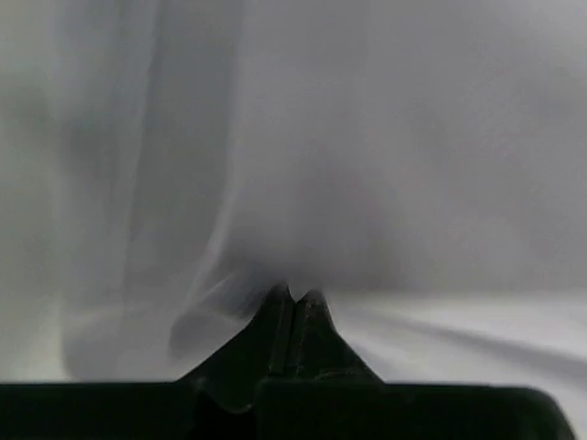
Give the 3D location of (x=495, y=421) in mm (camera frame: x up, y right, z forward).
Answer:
(-13, 13, 32)

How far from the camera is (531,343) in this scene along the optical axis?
19.6cm

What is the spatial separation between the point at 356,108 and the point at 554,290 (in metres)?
0.113

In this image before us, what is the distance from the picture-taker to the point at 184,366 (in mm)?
204

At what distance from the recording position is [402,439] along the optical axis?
0.103 feet

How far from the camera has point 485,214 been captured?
0.168 m

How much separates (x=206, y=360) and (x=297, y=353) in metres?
0.017

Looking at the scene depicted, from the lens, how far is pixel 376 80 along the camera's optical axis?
13.9 centimetres

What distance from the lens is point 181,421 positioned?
40 millimetres

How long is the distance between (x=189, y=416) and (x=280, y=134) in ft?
0.378

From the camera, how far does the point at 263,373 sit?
0.273 feet

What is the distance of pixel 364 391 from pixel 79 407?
2.0 cm

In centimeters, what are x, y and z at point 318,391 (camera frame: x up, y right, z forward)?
(-1.2, 0.2, 3.5)

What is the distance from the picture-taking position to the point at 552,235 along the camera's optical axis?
17.3 centimetres

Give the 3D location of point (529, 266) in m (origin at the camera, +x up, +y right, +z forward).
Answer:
(-0.017, 0.089, 0.182)

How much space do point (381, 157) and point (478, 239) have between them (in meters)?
0.052

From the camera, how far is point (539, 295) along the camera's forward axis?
0.191 meters

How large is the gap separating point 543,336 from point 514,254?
43mm
